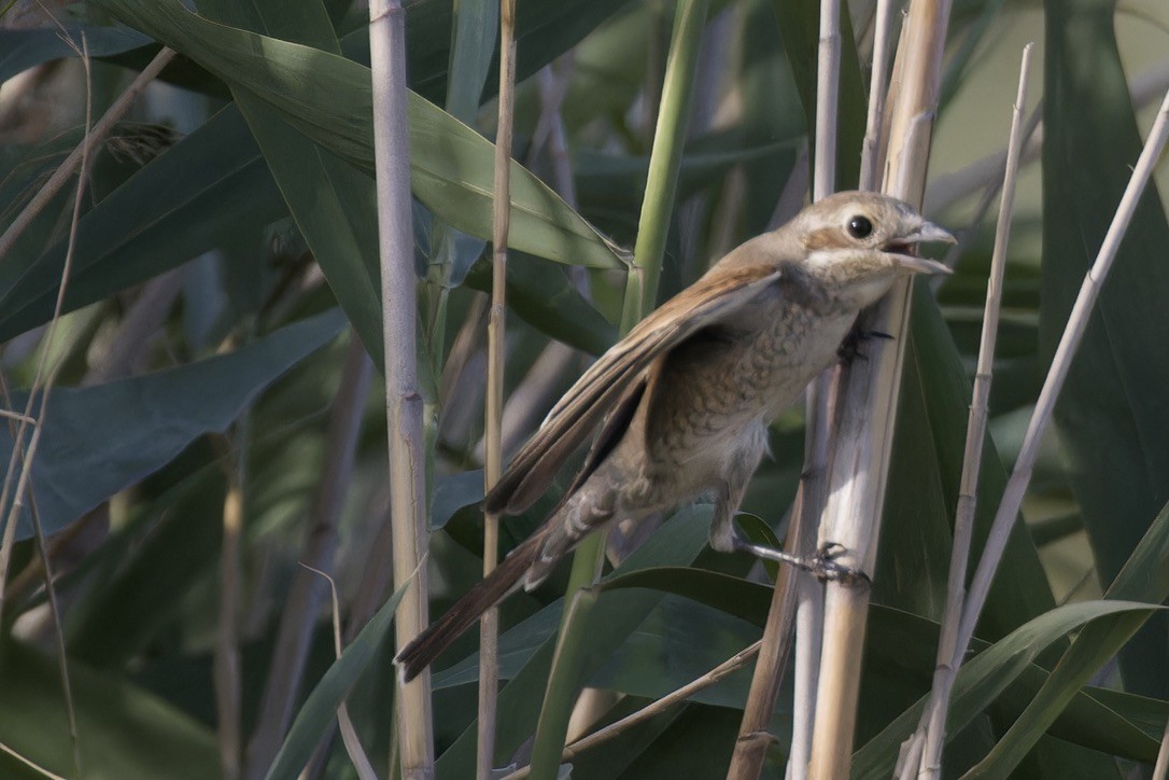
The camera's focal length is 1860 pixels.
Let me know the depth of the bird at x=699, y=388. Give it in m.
0.477 m
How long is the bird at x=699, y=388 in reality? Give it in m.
0.165 m
